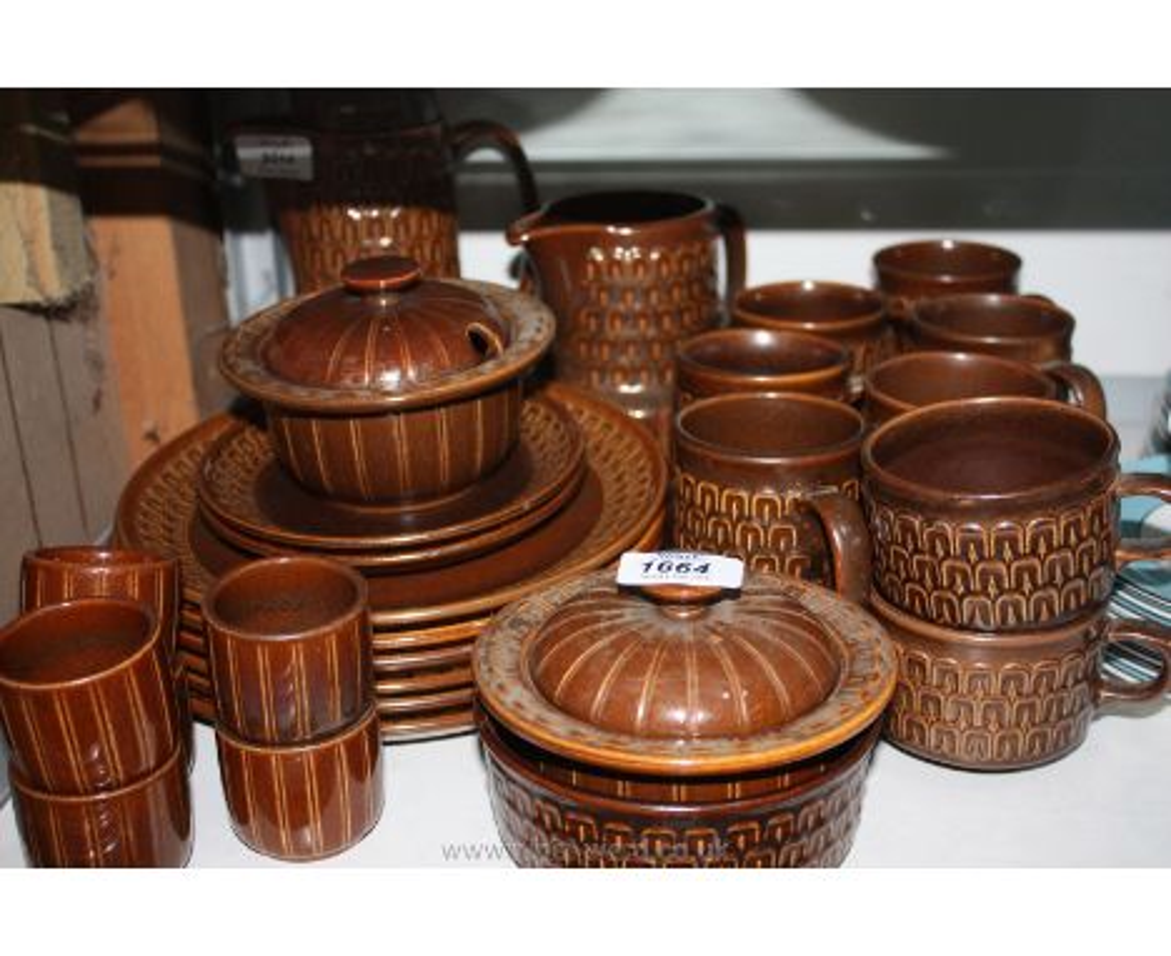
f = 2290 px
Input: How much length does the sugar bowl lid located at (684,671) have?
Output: approximately 6.5 in
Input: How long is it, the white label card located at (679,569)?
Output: approximately 1.9 in
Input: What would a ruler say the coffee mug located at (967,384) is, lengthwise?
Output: approximately 4.5 in
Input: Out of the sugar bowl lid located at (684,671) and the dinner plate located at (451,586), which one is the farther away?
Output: the dinner plate
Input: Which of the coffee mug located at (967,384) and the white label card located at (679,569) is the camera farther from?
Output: the coffee mug
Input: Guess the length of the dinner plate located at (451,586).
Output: approximately 10.1 in
